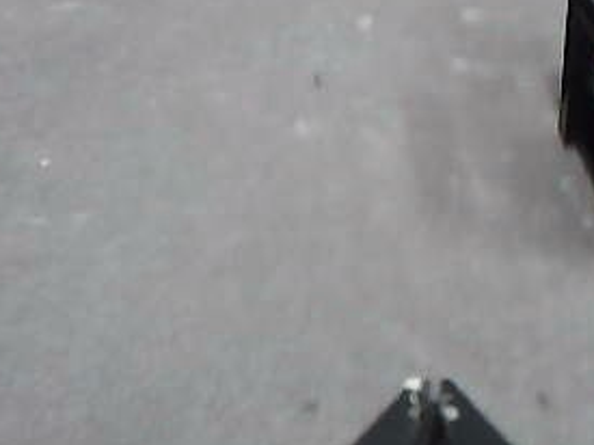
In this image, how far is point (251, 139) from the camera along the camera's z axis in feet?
1.534

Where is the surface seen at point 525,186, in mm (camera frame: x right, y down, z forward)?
(98, -15, 415)

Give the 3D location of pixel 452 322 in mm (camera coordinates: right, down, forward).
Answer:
(54, 35, 341)

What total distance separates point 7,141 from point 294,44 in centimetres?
16.8

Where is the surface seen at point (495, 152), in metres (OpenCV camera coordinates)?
(0.091, -0.032, 0.442)

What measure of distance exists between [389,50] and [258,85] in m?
0.081

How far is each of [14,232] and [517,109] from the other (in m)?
0.238

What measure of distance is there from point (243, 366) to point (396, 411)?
0.713ft

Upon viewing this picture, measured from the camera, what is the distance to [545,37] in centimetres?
54.9

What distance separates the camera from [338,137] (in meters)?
0.464

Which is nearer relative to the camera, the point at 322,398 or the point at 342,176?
the point at 322,398

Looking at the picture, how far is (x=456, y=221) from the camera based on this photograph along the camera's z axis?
1.296 feet

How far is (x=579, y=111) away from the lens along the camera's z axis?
42.8cm

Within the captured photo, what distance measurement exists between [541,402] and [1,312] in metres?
0.193

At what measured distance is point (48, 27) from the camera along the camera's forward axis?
1.981 feet

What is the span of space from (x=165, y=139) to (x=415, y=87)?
5.14 inches

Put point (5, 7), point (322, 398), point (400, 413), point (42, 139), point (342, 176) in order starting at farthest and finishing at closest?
1. point (5, 7)
2. point (42, 139)
3. point (342, 176)
4. point (322, 398)
5. point (400, 413)

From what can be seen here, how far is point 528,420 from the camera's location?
297 mm

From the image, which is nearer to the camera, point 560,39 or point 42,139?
point 42,139

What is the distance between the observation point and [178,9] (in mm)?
617

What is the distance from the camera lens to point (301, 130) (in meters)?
0.471

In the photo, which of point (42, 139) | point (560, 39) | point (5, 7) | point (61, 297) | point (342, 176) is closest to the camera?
point (61, 297)
